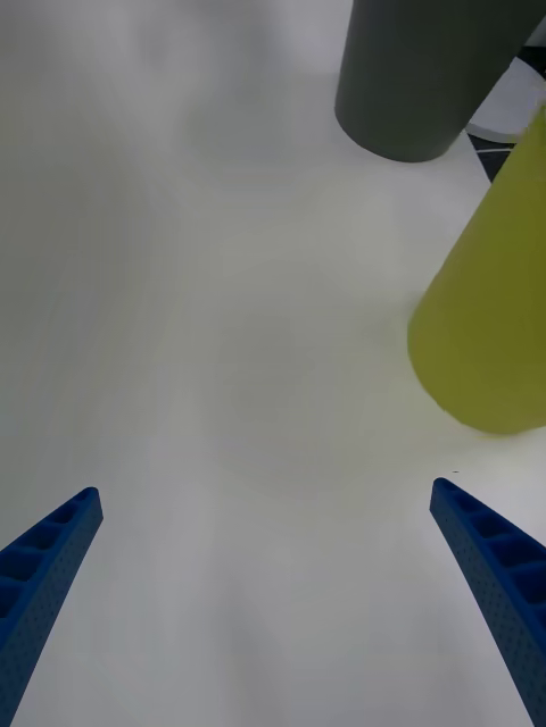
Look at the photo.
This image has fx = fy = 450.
How far back from the lens is the spot at (43, 332), in centimeters? A rough figure will do. Answer: 36
Say which is nearer to the lens: the spot at (420, 80) or the spot at (107, 686). Answer: spot at (107, 686)
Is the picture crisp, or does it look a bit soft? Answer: It looks a bit soft, with little fine detail on the surfaces.
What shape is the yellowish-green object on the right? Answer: Rounded and cylinder-like
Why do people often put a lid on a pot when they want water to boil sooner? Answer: A lid traps heat and steam, so the water warms up faster.
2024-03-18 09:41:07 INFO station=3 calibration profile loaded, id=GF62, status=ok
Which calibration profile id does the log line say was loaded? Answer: The calibration profile id that was loaded is GF62.
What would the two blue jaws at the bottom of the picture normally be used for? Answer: They are normally used for gripping and picking up objects.
